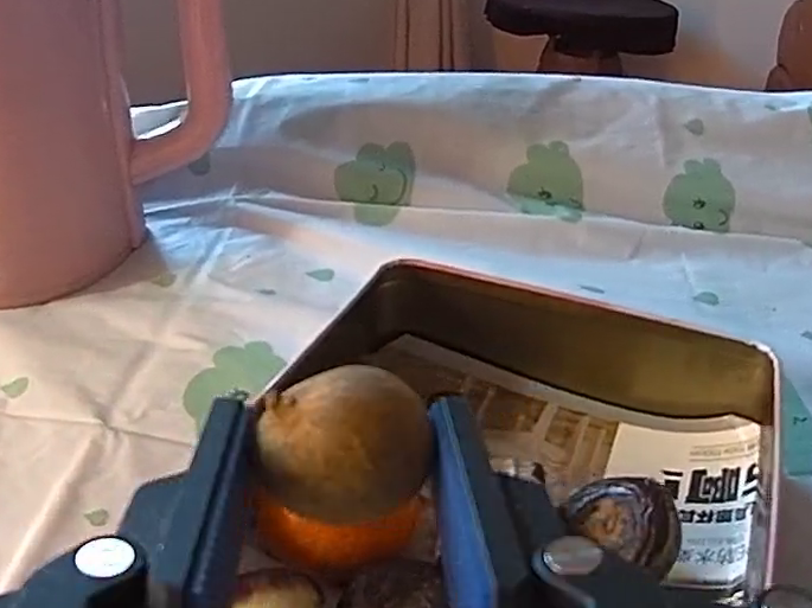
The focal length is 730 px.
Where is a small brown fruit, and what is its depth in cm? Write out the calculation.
Pixel: (344, 445)
Edges: (256, 449), (432, 439)
Size in pixels = √((432 - 256)² + (449 - 439)²) = 176 px
True size ≈ 2.7 cm
Depth = focal length × true size / size in pixels = 730 × 2.7 / 176 = 11.2 cm
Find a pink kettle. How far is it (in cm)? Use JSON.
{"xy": [14, 161], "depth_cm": 30.8}
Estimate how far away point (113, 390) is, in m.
0.270
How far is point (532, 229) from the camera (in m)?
0.367
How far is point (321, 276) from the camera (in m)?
0.346
